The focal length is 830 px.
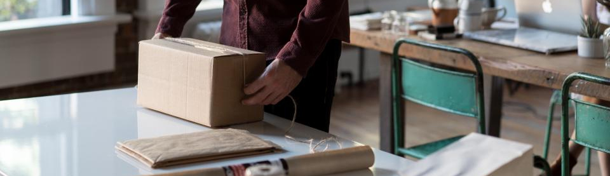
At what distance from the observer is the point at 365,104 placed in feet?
16.0

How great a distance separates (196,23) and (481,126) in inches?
89.5

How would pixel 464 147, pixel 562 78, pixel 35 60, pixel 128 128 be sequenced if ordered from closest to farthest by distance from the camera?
1. pixel 464 147
2. pixel 128 128
3. pixel 562 78
4. pixel 35 60

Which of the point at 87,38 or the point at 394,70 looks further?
the point at 87,38

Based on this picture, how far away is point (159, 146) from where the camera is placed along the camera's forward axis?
144 centimetres

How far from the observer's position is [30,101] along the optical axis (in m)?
1.89

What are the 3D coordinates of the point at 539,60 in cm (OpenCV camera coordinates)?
(71, -8, 251)

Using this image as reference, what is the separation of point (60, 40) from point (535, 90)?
10.1 ft

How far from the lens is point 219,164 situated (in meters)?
1.39

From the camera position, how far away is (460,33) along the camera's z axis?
9.73ft

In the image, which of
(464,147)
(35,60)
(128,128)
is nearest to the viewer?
(464,147)

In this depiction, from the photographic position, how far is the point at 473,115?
242cm

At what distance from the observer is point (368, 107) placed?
4809 mm

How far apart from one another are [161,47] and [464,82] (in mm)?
1017

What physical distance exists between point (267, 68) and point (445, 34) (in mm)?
1428

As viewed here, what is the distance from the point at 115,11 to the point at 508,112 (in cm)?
231

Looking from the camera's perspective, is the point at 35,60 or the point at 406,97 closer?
the point at 406,97

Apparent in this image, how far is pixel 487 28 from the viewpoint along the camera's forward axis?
310cm

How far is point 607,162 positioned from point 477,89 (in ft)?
2.59

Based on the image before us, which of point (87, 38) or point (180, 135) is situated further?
point (87, 38)

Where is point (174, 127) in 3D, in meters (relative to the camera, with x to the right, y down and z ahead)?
(-0.26, 0.08, 1.66)

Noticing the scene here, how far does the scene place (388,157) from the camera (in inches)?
58.1

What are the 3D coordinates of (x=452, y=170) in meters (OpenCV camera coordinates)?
(0.22, 0.12, 1.24)
